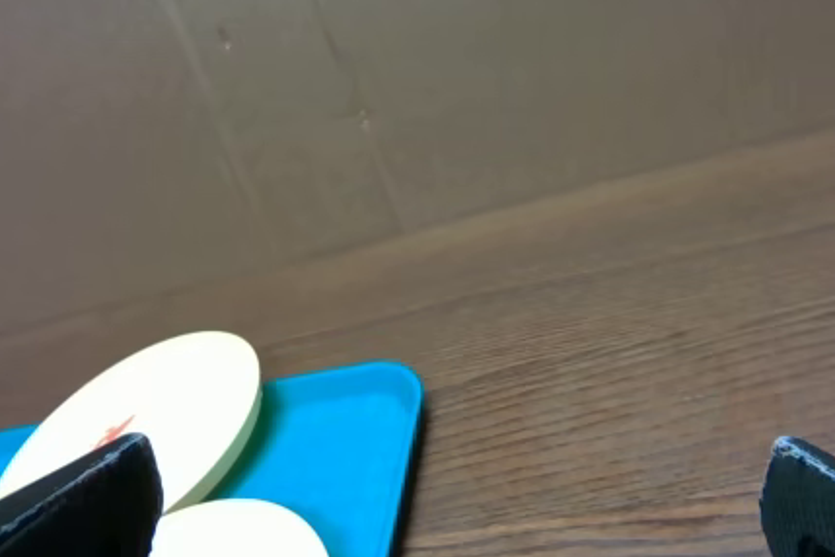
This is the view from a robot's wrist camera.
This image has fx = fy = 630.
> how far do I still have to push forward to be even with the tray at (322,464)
21.6 cm
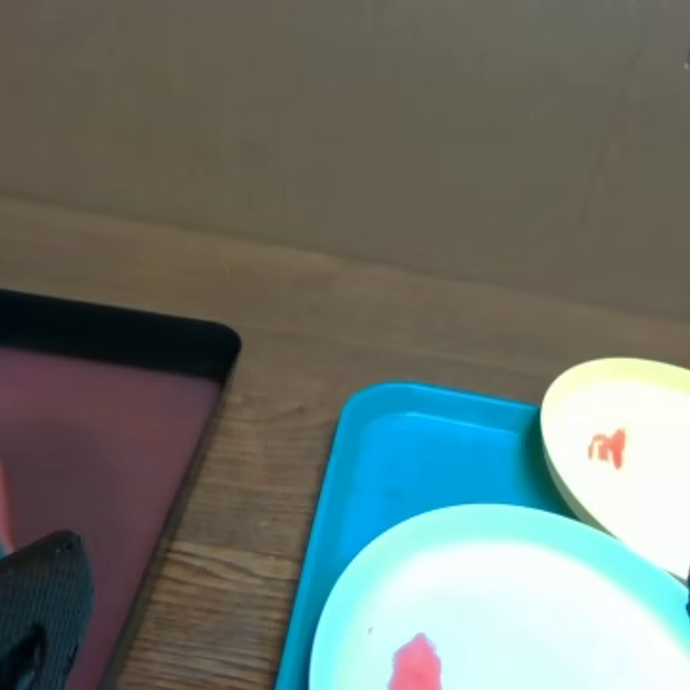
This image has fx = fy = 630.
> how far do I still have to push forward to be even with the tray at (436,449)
24.1 cm
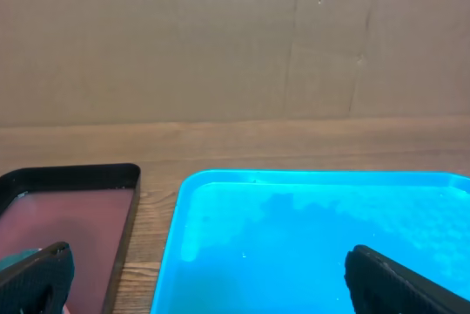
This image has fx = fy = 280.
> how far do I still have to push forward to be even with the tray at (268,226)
19.4 cm
